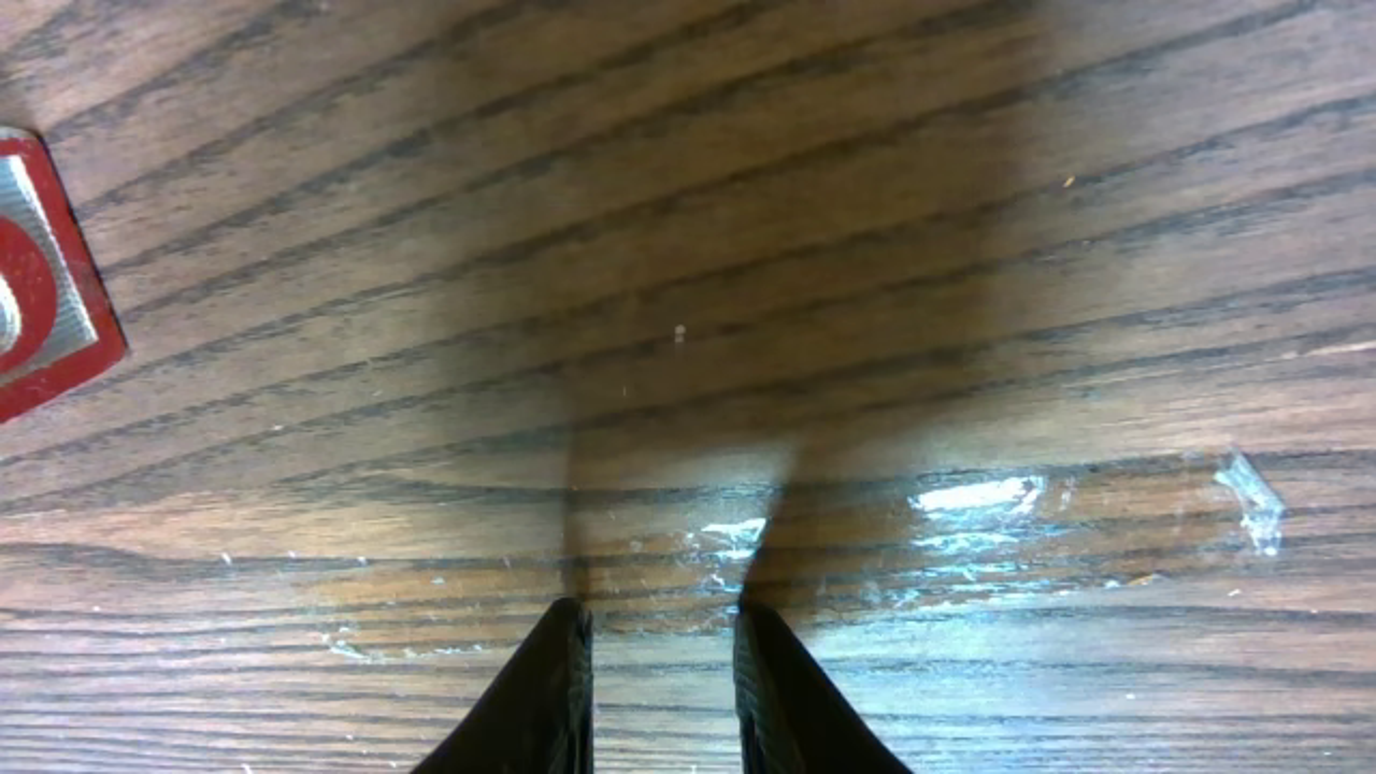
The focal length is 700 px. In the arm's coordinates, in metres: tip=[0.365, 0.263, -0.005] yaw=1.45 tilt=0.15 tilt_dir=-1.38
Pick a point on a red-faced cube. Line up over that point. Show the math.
Red-faced cube: pixel (59, 332)
Spot straight below the gripper: (684, 619)
Error right in the image ≈ -0.077 m
Error up in the image ≈ 0.041 m
Image right, in the arm's axes = (cos(yaw), sin(yaw)) = (cos(1.45), sin(1.45)) = (0.121, 0.993)
Image up, in the arm's axes = (-sin(yaw), cos(yaw)) = (-0.993, 0.121)
Move = error right · image right + error up · image up = -0.077 · (0.121, 0.993) + 0.041 · (-0.993, 0.121) = (-0.050, -0.072) m
Target = tip + move = (0.365, 0.263) + (-0.050, -0.072) = (0.315, 0.191) m
Distance to move = √((-0.050)² + (-0.072)²) = 0.088 m
Lined up before the move (within 0.02 m)? 0.088 ≥ 0.02, so no
